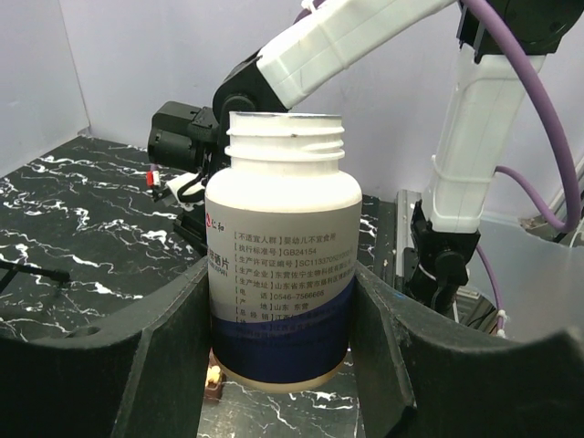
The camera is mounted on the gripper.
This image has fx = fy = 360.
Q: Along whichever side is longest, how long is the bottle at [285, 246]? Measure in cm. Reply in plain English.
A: I'd put the bottle at [285, 246] at 8.4 centimetres.
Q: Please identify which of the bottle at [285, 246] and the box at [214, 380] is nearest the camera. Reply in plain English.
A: The bottle, I think.
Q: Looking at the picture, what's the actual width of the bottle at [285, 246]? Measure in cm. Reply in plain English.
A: It's about 4.6 centimetres across.
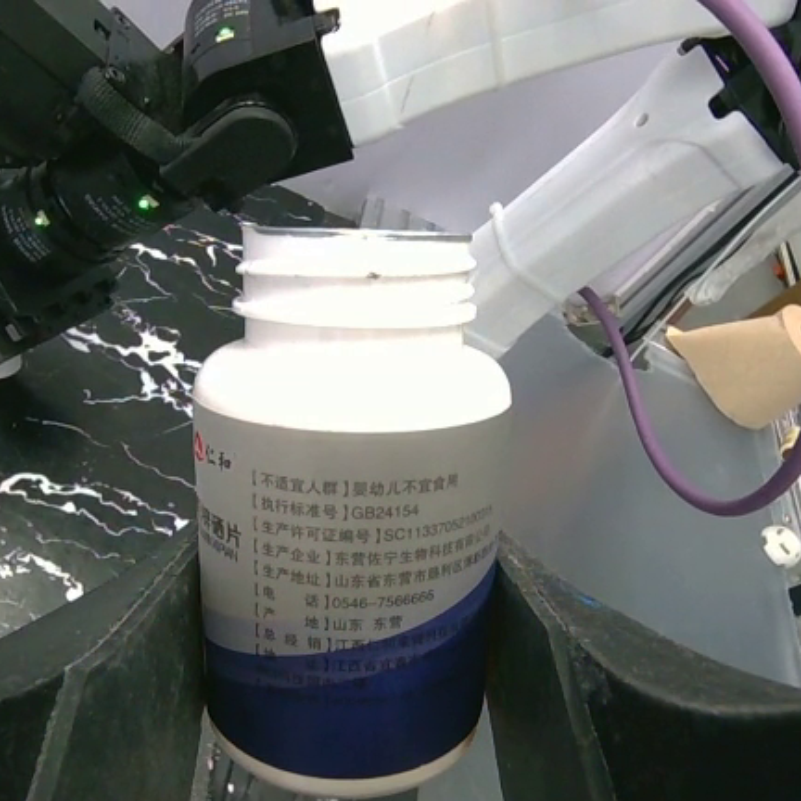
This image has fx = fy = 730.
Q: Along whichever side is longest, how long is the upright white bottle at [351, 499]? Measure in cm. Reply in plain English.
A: I'd put the upright white bottle at [351, 499] at 8.4 centimetres.
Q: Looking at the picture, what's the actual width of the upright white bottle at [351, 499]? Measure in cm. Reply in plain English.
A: It's about 4.7 centimetres across.
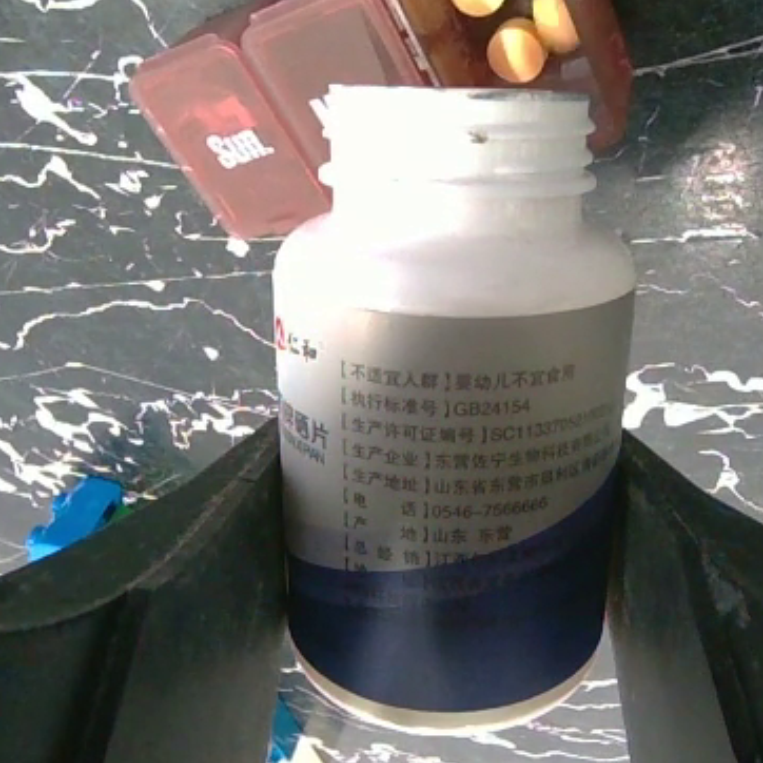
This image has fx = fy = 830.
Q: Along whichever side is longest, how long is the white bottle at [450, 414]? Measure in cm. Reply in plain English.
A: I'd put the white bottle at [450, 414] at 8.1 centimetres.
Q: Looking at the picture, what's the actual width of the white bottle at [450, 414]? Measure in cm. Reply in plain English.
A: It's about 4.6 centimetres across.
